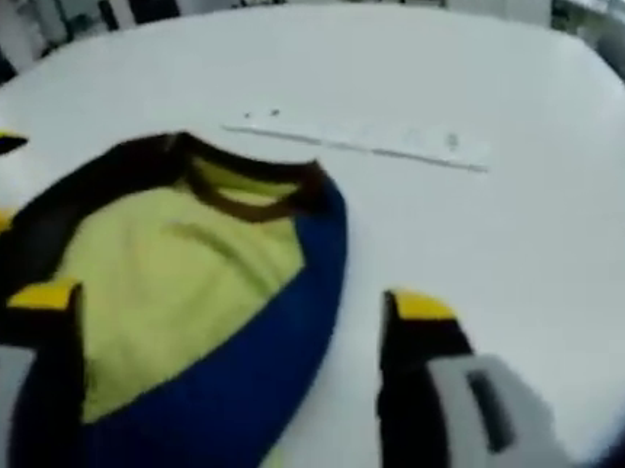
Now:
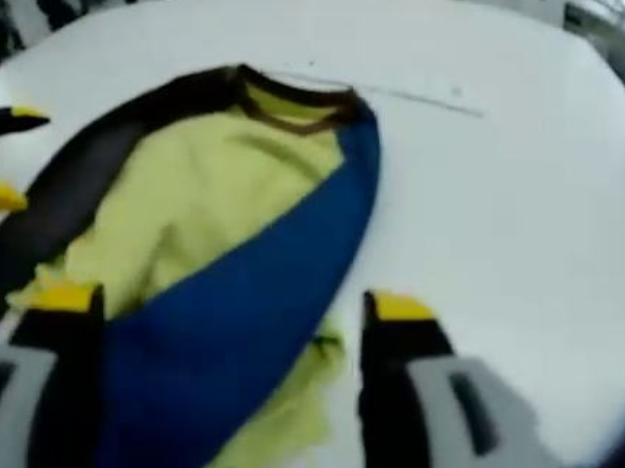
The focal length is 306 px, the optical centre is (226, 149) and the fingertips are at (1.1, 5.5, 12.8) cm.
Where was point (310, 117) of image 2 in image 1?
[266, 194]
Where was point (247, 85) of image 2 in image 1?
[192, 155]
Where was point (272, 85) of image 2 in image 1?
[221, 155]
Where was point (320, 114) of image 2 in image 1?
[277, 192]
